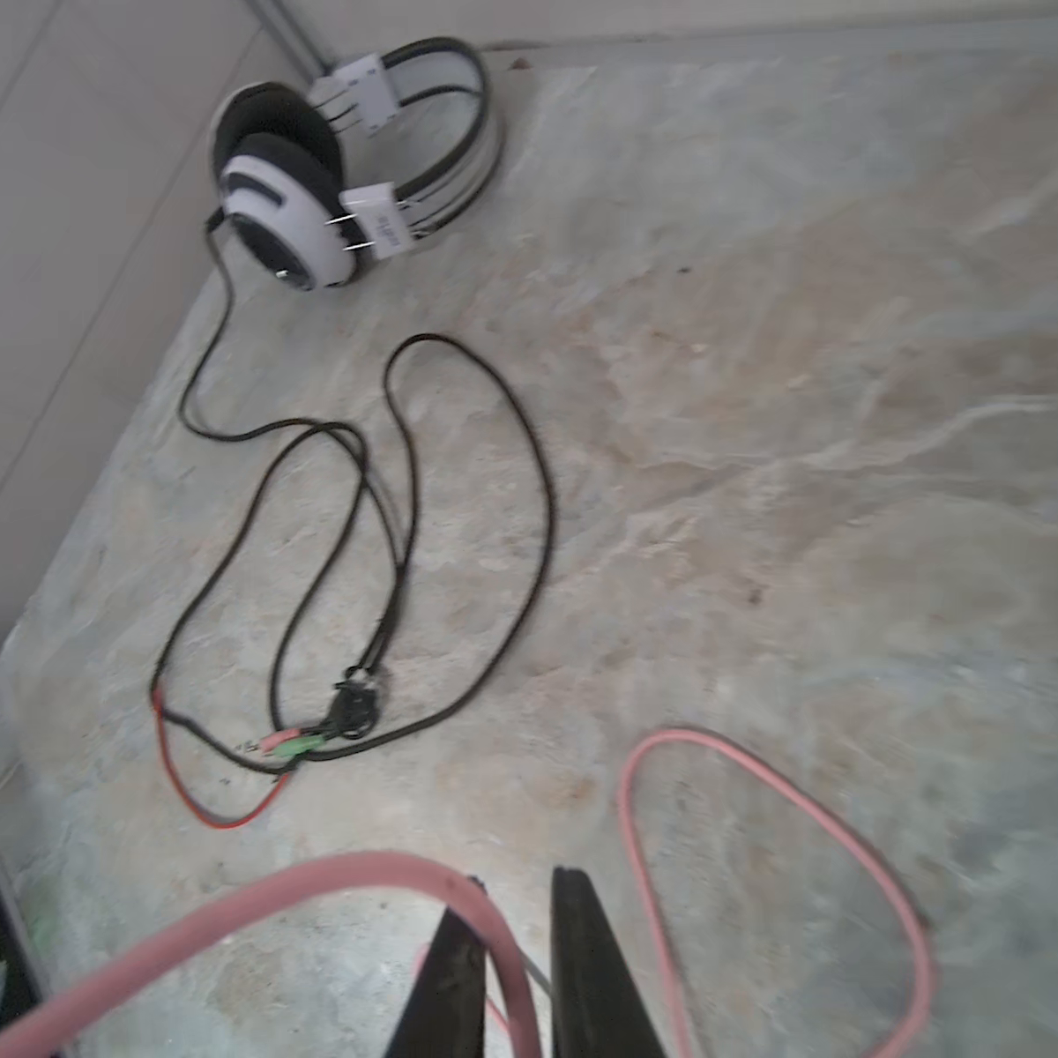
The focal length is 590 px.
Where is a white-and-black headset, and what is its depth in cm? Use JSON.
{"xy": [305, 222], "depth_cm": 40.6}
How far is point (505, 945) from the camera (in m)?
0.08
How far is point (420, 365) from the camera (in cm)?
41.0
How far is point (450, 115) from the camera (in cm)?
47.4
